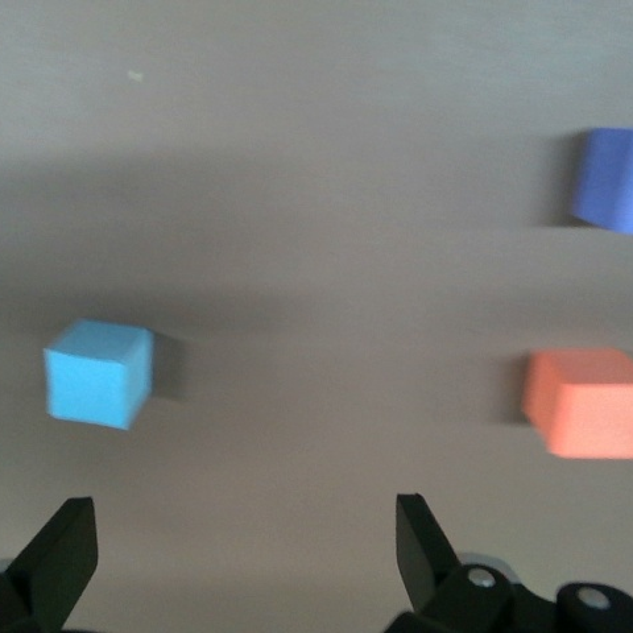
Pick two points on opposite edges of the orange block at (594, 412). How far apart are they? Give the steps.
Actual size ≈ 8.3 cm
Endpoints: (594, 350), (594, 458)
Size in pixels = 458 − 350 = 108 px
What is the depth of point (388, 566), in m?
0.504
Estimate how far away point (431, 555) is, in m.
0.115
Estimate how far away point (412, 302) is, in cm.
40.1
